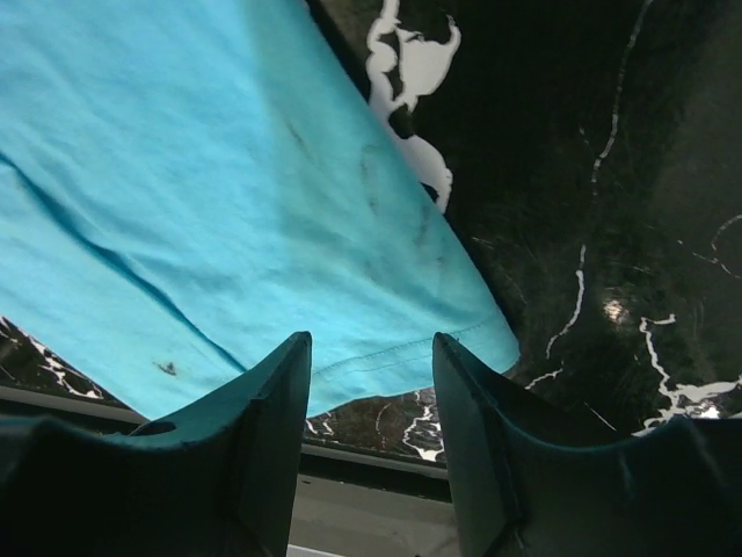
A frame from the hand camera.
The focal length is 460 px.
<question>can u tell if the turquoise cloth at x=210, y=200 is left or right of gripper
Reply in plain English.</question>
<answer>Relative to the end effector, the turquoise cloth at x=210, y=200 falls on the left.</answer>
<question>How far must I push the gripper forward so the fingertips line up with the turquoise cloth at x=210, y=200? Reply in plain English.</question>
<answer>The forward distance from the fingertips along the gripper's pointing direction to the turquoise cloth at x=210, y=200 is 4.2 cm.</answer>
